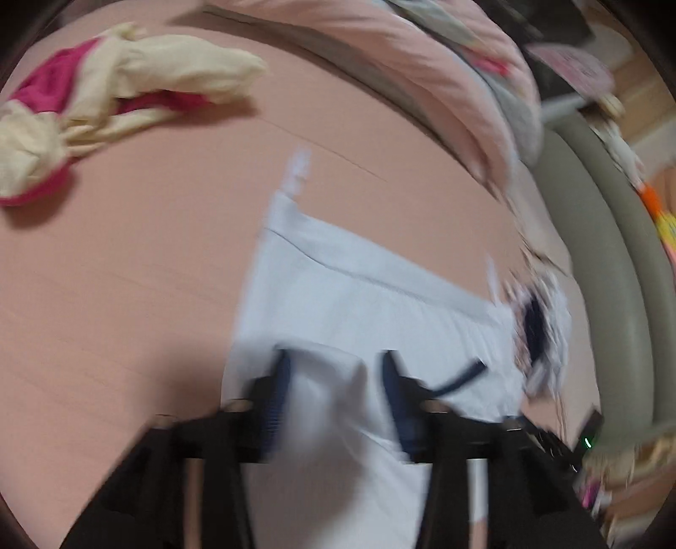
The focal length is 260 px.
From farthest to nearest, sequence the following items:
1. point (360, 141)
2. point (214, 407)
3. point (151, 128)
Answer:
1. point (360, 141)
2. point (151, 128)
3. point (214, 407)

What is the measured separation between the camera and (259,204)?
0.202 m

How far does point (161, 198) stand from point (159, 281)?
0.225ft

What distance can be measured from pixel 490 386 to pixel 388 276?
0.693 feet

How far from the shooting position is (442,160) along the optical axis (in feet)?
1.532

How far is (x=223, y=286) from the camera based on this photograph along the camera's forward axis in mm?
165

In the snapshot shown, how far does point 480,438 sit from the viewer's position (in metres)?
0.061

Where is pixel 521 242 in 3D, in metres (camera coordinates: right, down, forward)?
(0.523, -0.127, 0.597)

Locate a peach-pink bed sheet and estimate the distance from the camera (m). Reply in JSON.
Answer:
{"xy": [126, 275], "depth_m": 0.129}

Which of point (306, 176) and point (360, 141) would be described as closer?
point (306, 176)

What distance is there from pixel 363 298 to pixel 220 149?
0.193 meters

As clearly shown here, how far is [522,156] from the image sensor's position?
1.730 feet

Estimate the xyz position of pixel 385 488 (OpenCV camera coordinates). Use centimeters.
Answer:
(3.9, 16.4, 16.1)

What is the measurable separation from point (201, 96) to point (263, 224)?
0.489ft

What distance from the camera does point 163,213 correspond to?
15.6cm

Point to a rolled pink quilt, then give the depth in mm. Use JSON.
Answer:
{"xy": [414, 71], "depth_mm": 348}

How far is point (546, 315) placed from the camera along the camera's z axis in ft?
1.146

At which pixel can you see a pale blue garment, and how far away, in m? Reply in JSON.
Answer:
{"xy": [359, 304], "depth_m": 0.219}

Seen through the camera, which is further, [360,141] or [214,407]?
[360,141]

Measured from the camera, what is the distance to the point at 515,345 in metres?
0.363
